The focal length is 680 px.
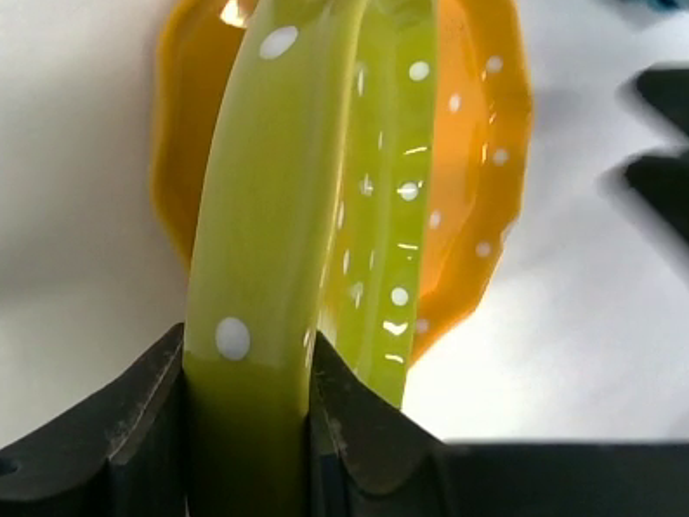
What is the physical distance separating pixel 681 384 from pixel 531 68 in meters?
0.318

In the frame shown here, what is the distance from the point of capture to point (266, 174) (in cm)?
10.3

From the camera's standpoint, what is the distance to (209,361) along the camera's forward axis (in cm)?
10.6

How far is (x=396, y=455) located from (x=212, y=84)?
0.587 ft

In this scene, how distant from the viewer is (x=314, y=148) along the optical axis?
0.100m

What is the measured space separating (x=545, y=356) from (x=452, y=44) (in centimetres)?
19.9

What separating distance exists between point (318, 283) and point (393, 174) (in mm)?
127

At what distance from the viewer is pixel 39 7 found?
0.193 metres

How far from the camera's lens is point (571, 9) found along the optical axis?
37.3cm

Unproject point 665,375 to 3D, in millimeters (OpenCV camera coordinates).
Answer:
(237, 87, 528)

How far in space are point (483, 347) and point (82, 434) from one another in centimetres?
30.6

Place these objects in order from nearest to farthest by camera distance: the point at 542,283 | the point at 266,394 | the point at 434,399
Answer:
the point at 266,394 < the point at 434,399 < the point at 542,283

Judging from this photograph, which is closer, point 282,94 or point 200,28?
point 282,94

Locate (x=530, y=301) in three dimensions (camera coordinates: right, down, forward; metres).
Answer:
(0.103, 0.024, 0.391)

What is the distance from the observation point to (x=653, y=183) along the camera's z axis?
18.9 cm

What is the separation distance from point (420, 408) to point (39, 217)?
0.211 metres

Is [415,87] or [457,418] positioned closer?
[415,87]

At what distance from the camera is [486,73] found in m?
0.318

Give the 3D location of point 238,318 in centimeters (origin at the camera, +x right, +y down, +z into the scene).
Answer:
(-1.6, 0.9, 10.4)

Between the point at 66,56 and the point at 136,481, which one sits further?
the point at 66,56

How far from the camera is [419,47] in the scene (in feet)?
0.693

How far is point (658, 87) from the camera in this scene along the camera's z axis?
0.269 m

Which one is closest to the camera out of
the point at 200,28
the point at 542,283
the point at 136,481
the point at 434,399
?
the point at 136,481
